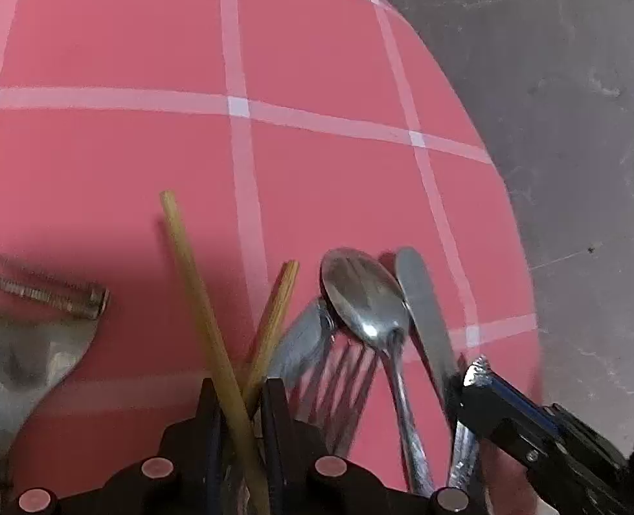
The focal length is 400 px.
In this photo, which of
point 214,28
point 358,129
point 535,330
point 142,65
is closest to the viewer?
point 142,65

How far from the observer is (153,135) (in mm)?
129

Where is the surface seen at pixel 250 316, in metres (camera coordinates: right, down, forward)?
(-0.022, 0.020, 0.132)

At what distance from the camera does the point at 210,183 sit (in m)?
0.137

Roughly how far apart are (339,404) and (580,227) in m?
0.514

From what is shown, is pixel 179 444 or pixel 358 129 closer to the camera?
pixel 179 444

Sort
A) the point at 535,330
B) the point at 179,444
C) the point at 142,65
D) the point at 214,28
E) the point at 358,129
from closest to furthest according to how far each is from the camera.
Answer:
the point at 179,444 < the point at 142,65 < the point at 214,28 < the point at 358,129 < the point at 535,330

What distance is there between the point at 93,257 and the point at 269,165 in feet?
0.245

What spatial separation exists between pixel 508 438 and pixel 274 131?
16.0cm

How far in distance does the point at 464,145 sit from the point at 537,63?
41.0 cm

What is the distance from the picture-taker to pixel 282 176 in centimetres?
15.3

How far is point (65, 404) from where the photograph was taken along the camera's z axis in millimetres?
92

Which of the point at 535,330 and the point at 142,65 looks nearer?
the point at 142,65

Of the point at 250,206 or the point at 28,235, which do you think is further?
the point at 250,206

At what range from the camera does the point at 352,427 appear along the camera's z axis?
0.134 m

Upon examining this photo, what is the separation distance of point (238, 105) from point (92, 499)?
143mm

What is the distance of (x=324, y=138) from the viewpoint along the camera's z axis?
16.9cm

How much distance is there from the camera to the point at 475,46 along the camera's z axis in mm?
551

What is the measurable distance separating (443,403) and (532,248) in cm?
48.2

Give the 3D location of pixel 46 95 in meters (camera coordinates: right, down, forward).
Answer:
(-0.091, -0.060, 0.109)

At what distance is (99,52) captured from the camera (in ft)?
0.400

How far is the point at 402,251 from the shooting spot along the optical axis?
6.32 inches

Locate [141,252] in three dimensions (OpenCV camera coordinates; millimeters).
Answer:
(-55, -2, 117)
